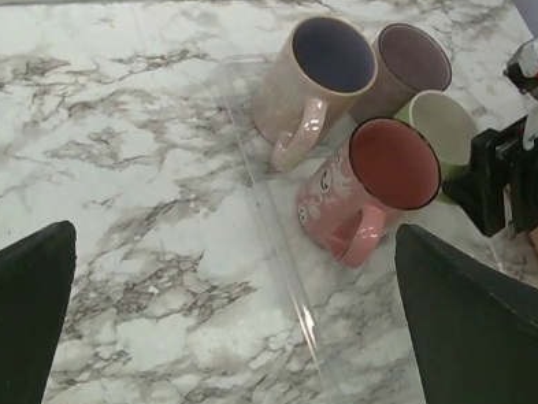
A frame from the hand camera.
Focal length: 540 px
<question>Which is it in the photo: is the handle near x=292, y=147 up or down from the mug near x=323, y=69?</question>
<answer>Down.</answer>
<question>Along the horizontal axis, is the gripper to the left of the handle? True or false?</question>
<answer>True.</answer>
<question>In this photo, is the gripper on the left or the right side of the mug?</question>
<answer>Left.</answer>
